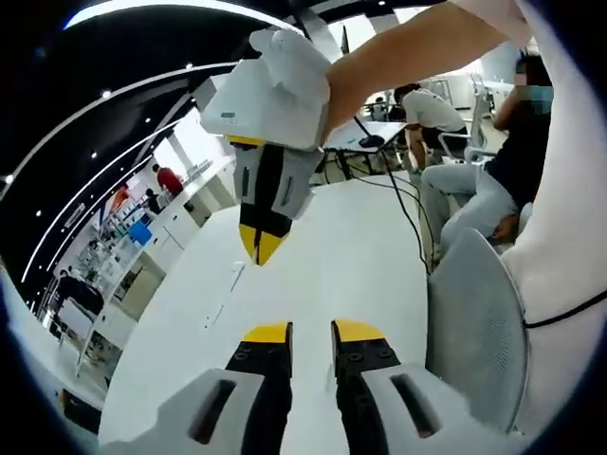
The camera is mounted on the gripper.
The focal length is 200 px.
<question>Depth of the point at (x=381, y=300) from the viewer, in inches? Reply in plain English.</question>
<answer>Relative to the camera, the point at (x=381, y=300) sits at a depth of 15.5 inches.</answer>
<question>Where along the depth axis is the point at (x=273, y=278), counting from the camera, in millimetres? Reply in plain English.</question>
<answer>The estimated depth of the point at (x=273, y=278) from the camera is 578 millimetres.</answer>
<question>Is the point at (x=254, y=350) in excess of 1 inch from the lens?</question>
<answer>yes</answer>
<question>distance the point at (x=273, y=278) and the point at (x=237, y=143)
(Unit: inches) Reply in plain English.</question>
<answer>Going straight from the point at (x=273, y=278) to the point at (x=237, y=143) covers 20.1 inches.</answer>
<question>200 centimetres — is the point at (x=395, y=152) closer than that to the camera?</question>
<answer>no</answer>
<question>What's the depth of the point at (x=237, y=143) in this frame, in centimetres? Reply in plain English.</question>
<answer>The point at (x=237, y=143) sits 11.1 centimetres from the camera.</answer>
